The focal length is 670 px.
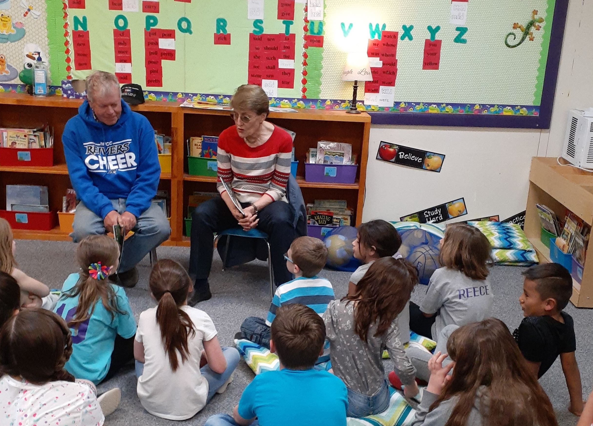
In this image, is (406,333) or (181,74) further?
(181,74)

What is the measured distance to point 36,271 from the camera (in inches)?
148

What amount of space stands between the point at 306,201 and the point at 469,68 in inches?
53.5

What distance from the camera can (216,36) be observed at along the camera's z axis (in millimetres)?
4271

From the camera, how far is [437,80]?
437cm

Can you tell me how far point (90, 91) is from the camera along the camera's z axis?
3.43 metres

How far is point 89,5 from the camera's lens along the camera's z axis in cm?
420

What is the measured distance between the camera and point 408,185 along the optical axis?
458 cm

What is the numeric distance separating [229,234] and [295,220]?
0.36 meters

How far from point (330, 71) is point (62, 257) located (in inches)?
79.8

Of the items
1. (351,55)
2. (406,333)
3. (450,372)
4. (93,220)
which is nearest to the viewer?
(450,372)

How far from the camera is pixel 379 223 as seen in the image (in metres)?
2.78

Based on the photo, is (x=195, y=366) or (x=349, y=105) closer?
(x=195, y=366)

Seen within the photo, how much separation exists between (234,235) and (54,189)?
1612 millimetres

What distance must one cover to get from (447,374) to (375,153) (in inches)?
108

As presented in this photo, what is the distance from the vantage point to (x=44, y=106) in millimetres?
4336

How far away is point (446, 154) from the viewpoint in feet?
14.8

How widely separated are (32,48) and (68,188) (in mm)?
923

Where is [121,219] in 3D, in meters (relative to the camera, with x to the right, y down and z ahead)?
(-0.89, 0.03, 3.43)

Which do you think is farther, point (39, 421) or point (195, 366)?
point (195, 366)

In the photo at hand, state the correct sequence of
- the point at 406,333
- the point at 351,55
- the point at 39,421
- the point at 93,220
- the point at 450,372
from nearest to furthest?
the point at 39,421 < the point at 450,372 < the point at 406,333 < the point at 93,220 < the point at 351,55

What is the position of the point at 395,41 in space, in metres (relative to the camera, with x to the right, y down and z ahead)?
(0.63, -1.09, 4.30)

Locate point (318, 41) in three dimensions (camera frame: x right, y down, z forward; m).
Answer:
(0.14, -1.08, 4.28)
